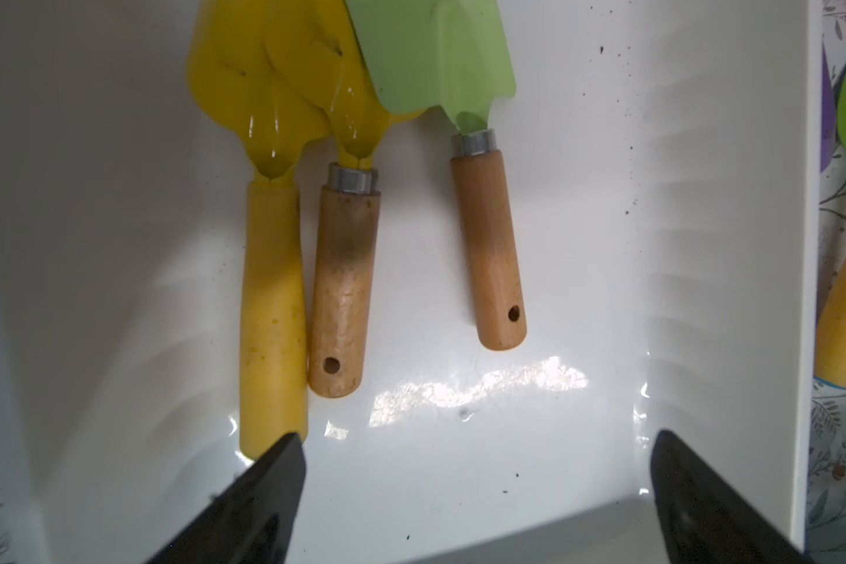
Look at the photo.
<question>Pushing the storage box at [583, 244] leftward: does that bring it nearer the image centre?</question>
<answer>Yes</answer>
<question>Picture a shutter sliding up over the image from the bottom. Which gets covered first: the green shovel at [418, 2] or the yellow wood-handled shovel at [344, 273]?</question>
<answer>The yellow wood-handled shovel</answer>
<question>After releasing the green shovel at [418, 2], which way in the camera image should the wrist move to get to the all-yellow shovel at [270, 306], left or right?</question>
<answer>Left</answer>
